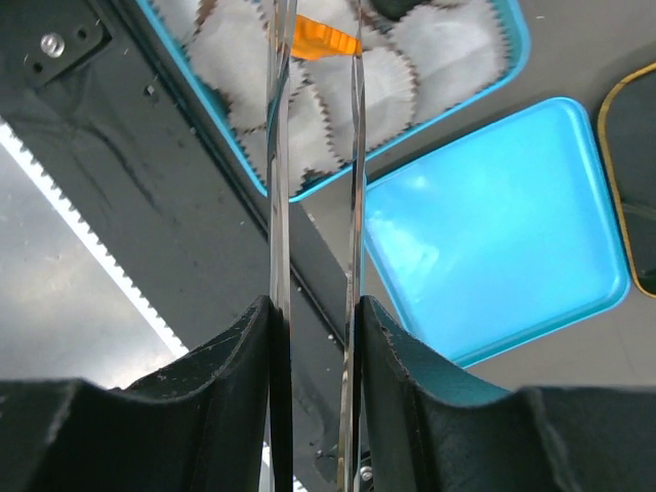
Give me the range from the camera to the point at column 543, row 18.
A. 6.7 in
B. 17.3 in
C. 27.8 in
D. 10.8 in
D
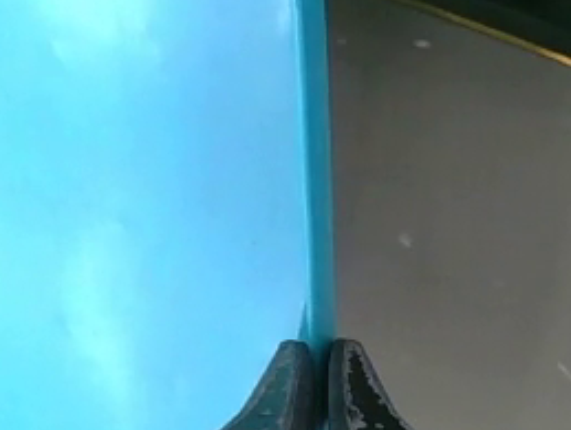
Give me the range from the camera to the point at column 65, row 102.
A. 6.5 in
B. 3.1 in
A
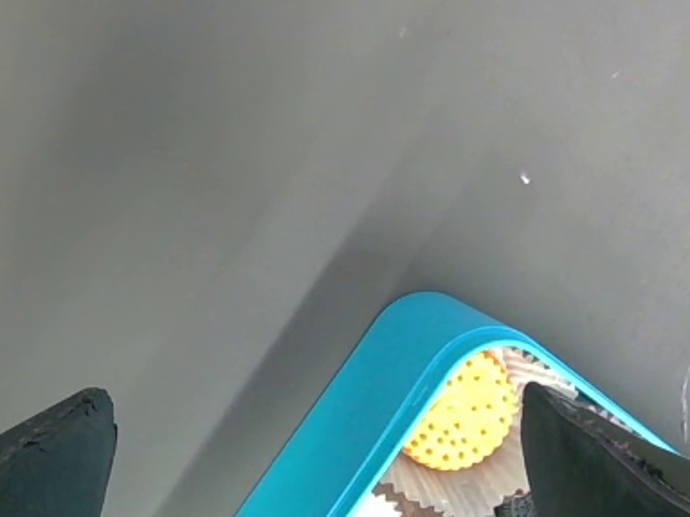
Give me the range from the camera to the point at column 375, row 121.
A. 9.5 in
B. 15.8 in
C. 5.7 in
A
